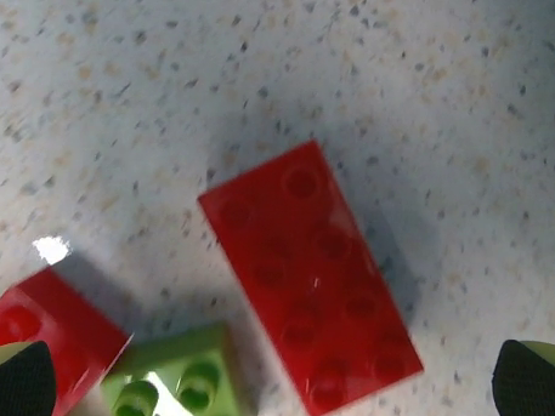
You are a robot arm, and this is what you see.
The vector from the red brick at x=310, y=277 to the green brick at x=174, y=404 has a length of two inches.
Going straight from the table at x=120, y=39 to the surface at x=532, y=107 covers four inches.
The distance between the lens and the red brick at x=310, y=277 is four inches.
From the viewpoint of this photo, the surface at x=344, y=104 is five inches away.
